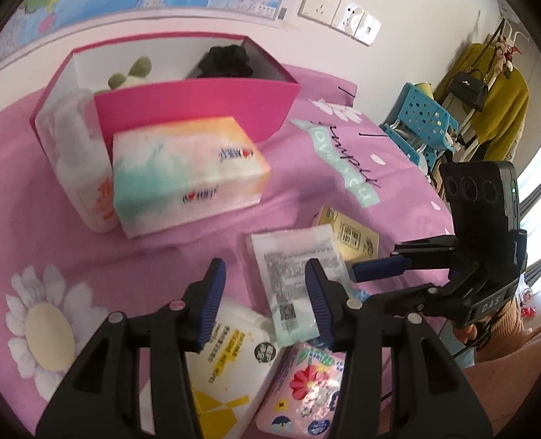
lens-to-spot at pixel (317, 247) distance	6.8 inches
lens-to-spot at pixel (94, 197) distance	4.4 inches
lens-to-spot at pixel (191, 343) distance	2.5 inches
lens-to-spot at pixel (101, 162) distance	4.2 inches
